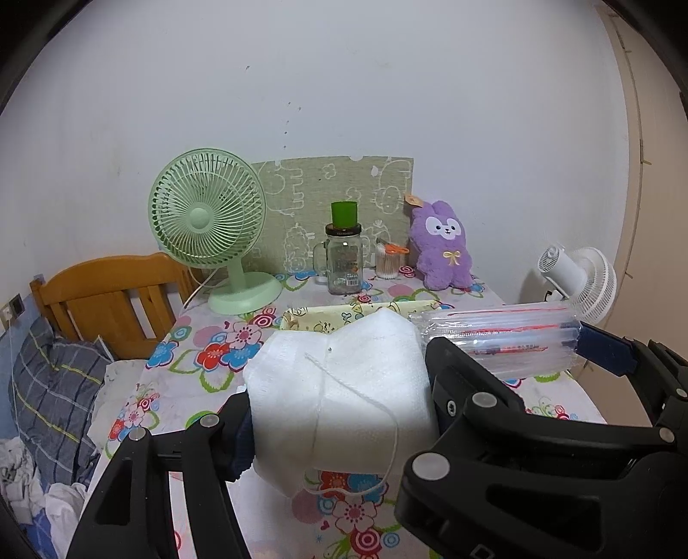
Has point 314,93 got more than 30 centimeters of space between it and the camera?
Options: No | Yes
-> Yes
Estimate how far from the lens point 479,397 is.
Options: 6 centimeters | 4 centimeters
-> 6 centimeters
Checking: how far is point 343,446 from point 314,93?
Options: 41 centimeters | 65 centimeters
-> 65 centimeters
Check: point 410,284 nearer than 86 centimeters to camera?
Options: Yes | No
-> Yes
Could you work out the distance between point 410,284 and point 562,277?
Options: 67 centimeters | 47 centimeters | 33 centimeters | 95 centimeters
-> 47 centimeters
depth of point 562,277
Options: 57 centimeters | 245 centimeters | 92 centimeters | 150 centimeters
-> 57 centimeters
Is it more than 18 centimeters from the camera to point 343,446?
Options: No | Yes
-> No
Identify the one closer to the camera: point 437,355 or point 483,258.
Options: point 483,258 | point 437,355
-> point 437,355
